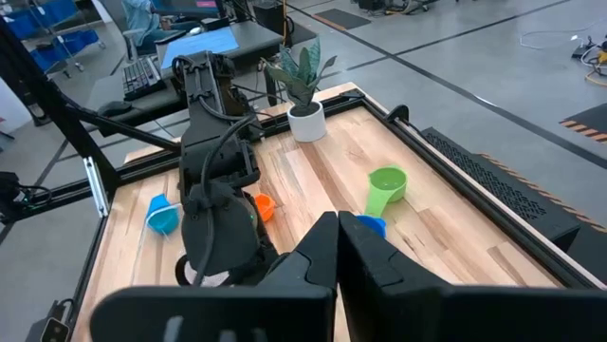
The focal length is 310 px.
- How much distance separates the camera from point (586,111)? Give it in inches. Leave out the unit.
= 89.9
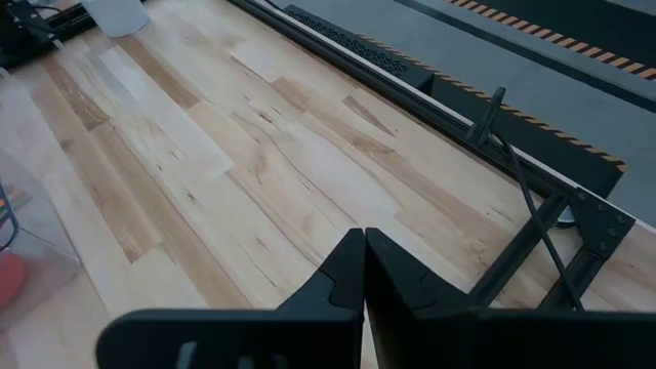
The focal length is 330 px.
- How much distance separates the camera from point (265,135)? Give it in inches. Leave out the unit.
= 19.3
